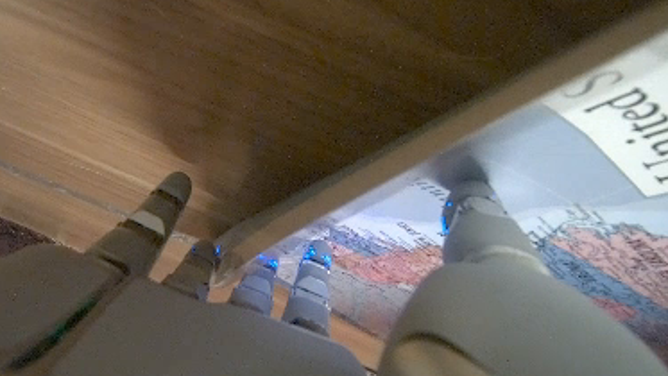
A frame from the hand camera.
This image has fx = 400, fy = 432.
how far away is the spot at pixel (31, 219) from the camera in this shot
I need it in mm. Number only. 282
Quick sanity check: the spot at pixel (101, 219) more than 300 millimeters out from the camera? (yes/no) No.
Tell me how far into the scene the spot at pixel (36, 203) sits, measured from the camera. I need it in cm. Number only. 24.5
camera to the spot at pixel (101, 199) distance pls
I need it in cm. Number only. 20.6
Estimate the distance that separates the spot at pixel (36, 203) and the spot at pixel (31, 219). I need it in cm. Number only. 5.4
